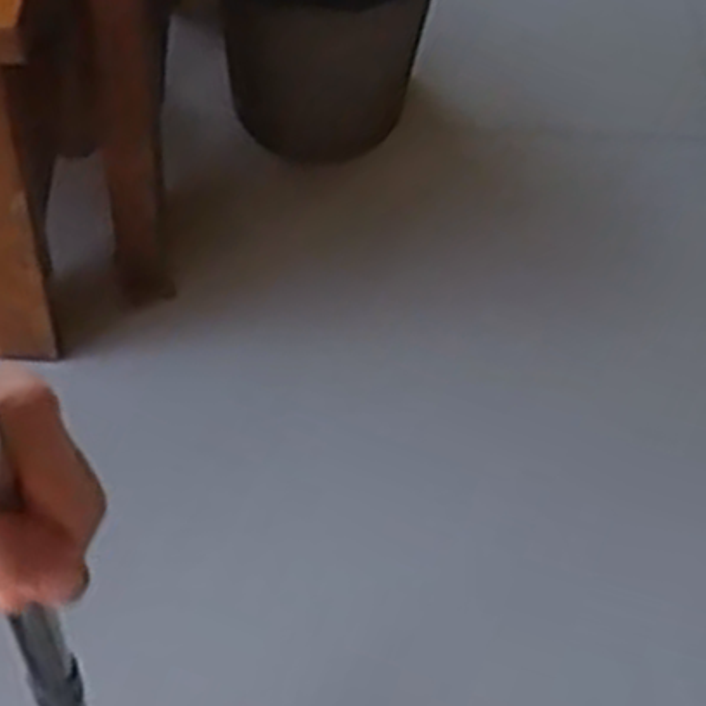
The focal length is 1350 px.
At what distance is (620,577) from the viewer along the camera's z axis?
97.5cm

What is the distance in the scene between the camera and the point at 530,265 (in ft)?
3.88

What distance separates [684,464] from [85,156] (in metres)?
0.59

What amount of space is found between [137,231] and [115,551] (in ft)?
1.05

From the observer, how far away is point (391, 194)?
1278 millimetres

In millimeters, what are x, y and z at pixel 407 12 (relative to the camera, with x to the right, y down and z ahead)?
(45, -280, 1097)

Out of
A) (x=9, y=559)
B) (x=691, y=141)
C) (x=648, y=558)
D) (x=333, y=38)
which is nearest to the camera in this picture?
(x=9, y=559)

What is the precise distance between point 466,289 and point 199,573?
34.4cm

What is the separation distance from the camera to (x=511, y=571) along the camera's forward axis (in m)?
0.99

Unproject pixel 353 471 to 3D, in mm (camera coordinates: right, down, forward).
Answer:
(1, 92, 1048)

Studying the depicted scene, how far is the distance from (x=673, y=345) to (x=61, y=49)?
0.59m

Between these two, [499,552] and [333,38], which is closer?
[499,552]

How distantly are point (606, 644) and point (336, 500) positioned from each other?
0.22m

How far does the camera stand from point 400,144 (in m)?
1.32

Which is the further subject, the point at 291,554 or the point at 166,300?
the point at 166,300

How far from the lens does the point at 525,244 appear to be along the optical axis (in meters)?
1.21

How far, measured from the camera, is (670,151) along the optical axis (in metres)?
1.50

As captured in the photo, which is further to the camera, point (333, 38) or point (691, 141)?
point (691, 141)

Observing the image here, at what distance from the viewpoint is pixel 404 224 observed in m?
1.25

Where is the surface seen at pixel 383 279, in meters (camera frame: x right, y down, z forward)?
(0.027, -0.066, 1.196)

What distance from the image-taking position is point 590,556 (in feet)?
3.22

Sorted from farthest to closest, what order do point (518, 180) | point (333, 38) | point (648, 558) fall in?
point (518, 180), point (333, 38), point (648, 558)

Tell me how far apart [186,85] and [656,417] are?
0.60 m
